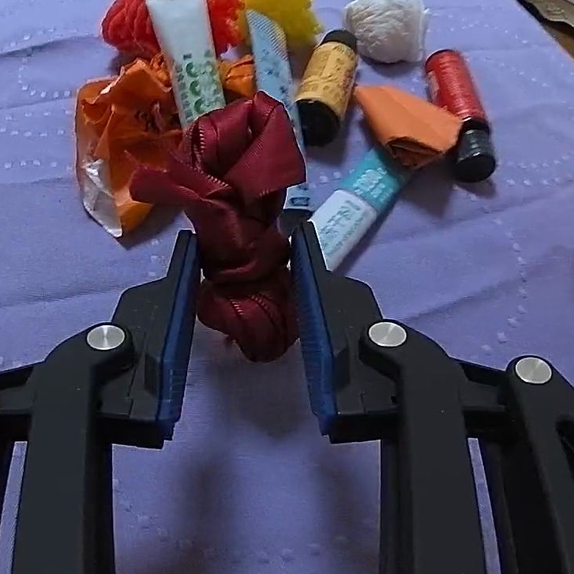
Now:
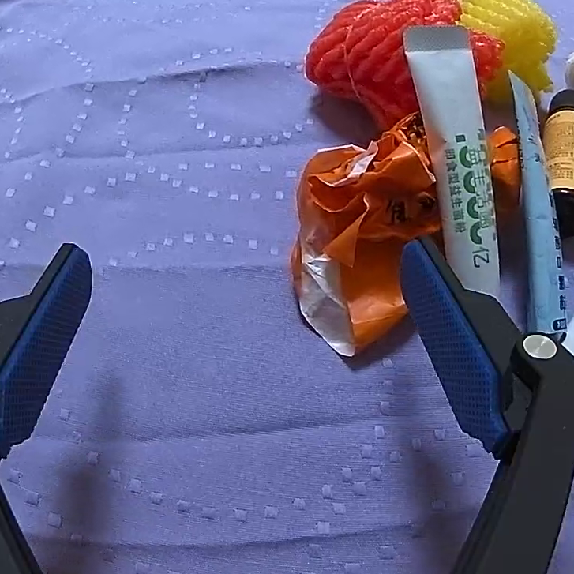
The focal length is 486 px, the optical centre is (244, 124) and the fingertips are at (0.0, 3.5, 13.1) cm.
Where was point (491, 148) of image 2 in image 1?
[225, 66]
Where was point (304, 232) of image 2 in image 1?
[82, 144]
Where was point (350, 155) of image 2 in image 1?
[109, 81]
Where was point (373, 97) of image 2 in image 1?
[149, 47]
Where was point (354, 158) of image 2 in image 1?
[110, 82]
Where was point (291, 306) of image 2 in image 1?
[79, 204]
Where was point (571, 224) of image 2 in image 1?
[323, 131]
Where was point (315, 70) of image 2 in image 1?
[108, 34]
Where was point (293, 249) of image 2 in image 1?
[76, 159]
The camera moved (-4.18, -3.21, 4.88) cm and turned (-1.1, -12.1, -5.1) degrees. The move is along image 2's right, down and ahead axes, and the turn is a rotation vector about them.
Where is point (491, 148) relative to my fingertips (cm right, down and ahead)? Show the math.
Same point in image 1: (225, 66)
Lens distortion: too large to triangulate
Depth: about 13.8 cm
Right of the camera: about 7.7 cm
Down from the camera: about 0.8 cm
From the fingertips = (right, down, depth) - fingertips = (7.7, 0.8, 13.8) - (0.0, 3.5, 13.1) = (7.7, -2.7, 0.7) cm
Between the fingers? no
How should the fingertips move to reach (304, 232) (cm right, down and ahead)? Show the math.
Same point in image 1: (82, 144)
Lens distortion: too large to triangulate
Depth: about 13.9 cm
Right of the camera = (x - centre x) * depth / focal length = (304 - 244) * 13.9 / 486 = 1.7 cm
Down from the camera = (y - centre y) * depth / focal length = (232 - 124) * 13.9 / 486 = 3.1 cm
From the fingertips = (right, down, depth) - fingertips = (1.7, 3.1, 13.9) - (0.0, 3.5, 13.1) = (1.7, -0.4, 0.8) cm
Between the fingers? maybe
